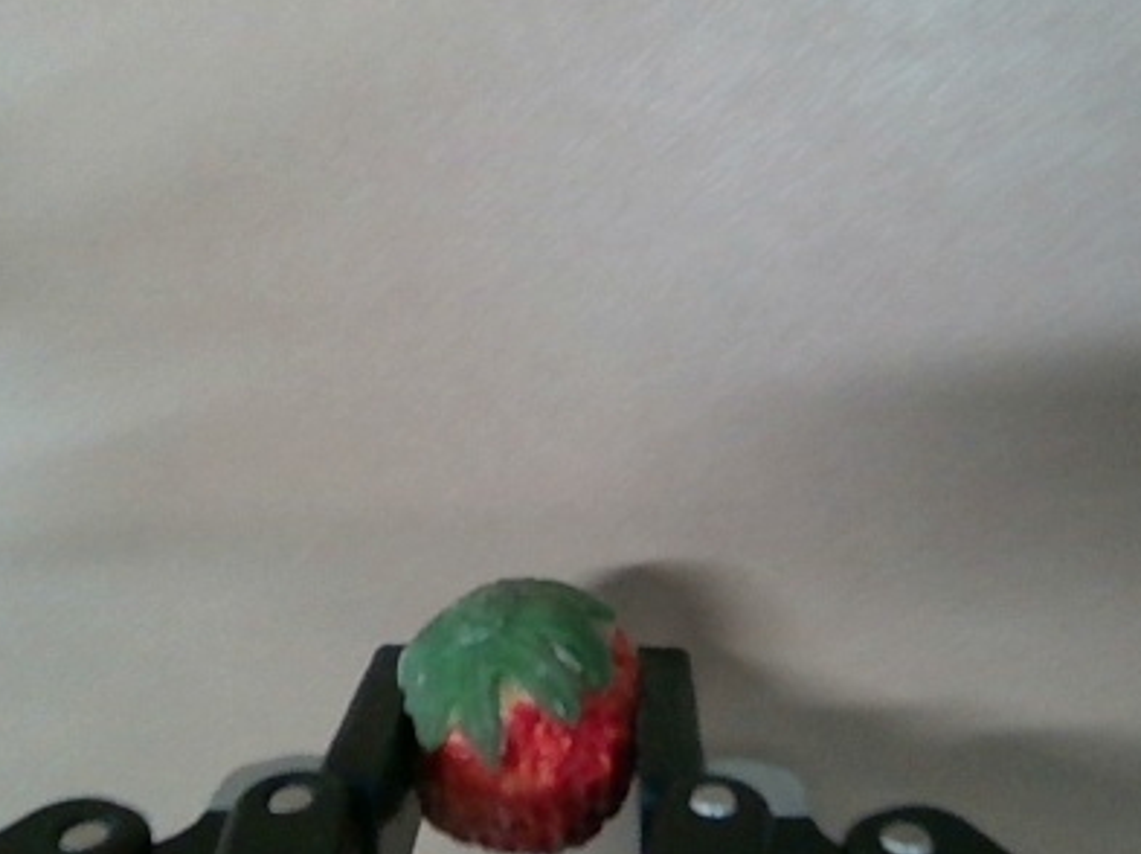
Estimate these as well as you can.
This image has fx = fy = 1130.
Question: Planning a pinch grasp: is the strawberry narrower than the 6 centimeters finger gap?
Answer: yes

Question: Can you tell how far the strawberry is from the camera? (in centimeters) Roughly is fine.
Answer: 13 centimeters

